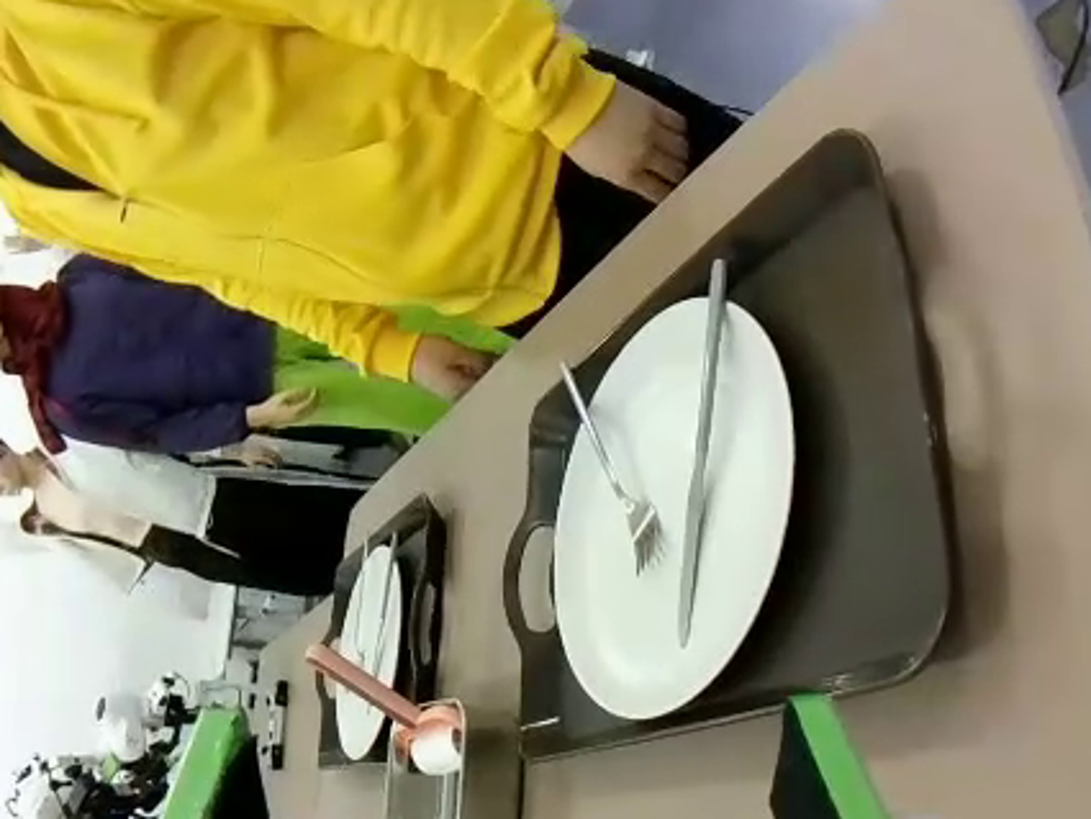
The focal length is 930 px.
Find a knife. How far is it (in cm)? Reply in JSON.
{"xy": [720, 270], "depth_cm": 54.5}
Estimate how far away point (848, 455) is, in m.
0.449
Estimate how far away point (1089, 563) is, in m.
0.312
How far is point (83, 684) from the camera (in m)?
4.328
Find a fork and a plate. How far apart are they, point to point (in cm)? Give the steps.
Fork: pixel (640, 514), depth ≈ 60.5 cm
Plate: pixel (617, 617), depth ≈ 60.3 cm
Difference across the image ≈ 6.9 cm
Depth difference = 60.5 - 60.3 = 0.2 cm
Straight-line distance = √(difference across the image² + depth difference²) = √(6.9² + 0.2²) = 6.9 cm
